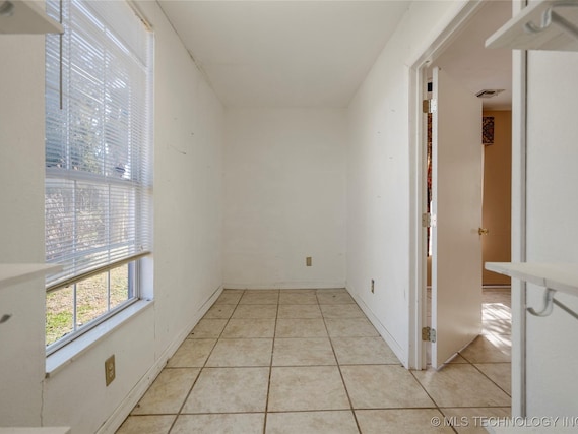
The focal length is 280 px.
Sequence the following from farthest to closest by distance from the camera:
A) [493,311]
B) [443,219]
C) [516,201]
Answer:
[493,311]
[443,219]
[516,201]

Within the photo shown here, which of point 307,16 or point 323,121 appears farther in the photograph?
point 323,121

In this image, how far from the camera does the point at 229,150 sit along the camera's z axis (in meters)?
3.77

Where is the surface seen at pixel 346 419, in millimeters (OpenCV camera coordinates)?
(306, 1064, 1448)

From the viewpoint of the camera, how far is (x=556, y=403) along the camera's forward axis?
35.1 inches

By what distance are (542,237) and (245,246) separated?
3216mm

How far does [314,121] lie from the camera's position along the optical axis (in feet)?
12.4

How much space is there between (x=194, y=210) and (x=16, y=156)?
1660 mm

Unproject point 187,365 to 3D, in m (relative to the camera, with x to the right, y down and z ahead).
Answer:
(-0.71, 1.04, 1.95)

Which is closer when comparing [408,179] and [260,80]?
[408,179]

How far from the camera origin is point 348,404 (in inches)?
61.4

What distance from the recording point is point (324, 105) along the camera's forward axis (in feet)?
12.0

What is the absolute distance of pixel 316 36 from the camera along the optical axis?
2164 millimetres

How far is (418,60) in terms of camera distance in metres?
1.75

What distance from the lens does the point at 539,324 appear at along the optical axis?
949 mm

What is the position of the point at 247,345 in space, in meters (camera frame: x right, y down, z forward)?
(-0.33, 1.04, 2.24)

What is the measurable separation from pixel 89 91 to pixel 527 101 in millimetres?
1770

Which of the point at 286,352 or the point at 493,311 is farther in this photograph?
the point at 493,311

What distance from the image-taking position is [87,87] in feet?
3.98

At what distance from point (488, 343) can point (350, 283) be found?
1.52 meters

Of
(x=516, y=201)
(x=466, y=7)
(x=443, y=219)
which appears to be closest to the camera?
(x=516, y=201)

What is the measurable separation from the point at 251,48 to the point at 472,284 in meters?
2.64

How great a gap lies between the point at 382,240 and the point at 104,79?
7.15ft
